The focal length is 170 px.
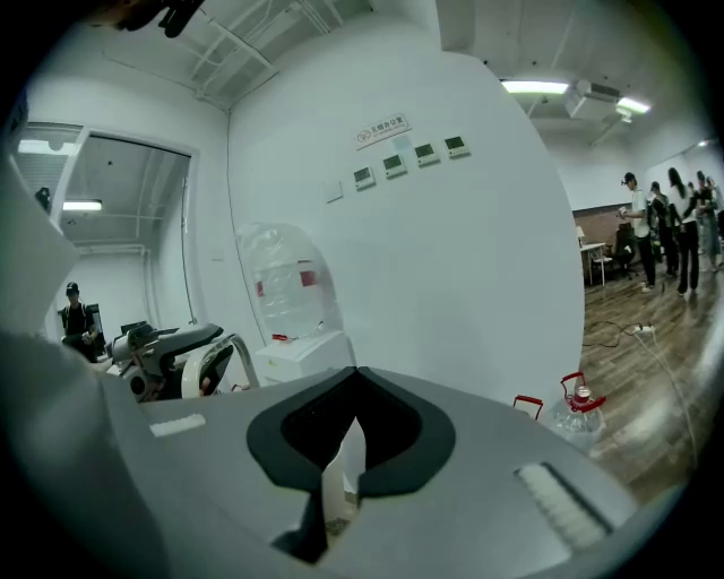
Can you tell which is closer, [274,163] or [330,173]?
[330,173]

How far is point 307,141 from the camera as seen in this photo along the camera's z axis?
27.81 inches

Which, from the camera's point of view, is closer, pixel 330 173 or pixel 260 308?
pixel 260 308

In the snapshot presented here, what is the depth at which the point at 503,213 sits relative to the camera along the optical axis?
457 millimetres

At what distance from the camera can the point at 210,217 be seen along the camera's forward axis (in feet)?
3.10

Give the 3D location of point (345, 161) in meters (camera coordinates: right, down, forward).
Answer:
(-0.072, -0.554, 0.647)

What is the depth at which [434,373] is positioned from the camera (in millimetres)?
615

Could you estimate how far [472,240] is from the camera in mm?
515

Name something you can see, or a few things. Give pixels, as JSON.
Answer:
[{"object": "long ceiling lamp", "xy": [543, 87]}]

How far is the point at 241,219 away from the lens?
0.95 meters

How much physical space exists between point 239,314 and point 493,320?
1.38 meters

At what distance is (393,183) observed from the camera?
591 mm

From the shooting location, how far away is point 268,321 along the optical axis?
578 mm

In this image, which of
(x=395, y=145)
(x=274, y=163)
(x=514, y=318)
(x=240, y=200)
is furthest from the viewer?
(x=240, y=200)

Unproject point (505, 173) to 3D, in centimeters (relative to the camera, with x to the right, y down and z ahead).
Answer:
(50.3, -40.2, 43.0)

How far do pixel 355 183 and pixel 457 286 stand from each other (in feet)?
1.86

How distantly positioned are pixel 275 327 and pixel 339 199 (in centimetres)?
57.6

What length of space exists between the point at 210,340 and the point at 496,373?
0.82 meters
